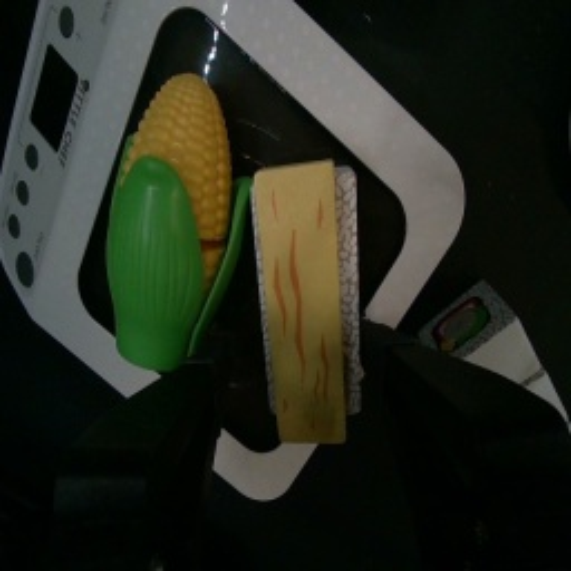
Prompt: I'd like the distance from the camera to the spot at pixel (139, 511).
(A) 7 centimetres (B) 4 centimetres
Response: A

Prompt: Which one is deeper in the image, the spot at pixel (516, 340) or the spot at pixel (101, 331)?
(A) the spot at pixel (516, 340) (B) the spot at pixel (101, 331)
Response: B

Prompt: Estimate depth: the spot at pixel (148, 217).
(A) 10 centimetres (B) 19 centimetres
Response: A

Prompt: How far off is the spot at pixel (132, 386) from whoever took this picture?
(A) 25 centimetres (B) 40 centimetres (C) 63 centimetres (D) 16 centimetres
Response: D

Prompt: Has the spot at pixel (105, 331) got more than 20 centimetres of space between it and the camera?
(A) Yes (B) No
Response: B

